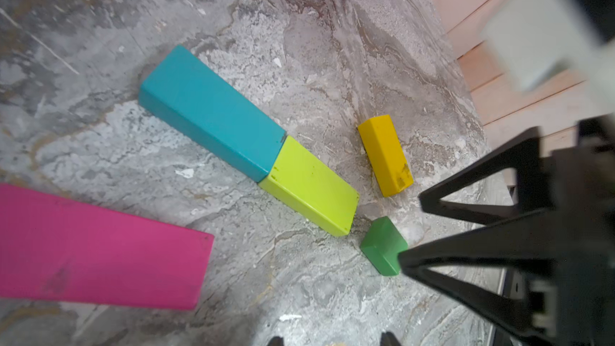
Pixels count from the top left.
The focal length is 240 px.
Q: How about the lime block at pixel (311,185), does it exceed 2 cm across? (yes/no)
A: yes
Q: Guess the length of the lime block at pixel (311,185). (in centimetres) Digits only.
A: 5.8
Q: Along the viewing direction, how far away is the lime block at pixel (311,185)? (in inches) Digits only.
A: 5.4
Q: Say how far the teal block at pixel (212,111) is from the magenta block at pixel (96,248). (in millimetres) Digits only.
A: 66
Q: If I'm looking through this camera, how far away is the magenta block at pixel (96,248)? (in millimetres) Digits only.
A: 78
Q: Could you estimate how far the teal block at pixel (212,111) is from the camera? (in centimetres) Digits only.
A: 10.9
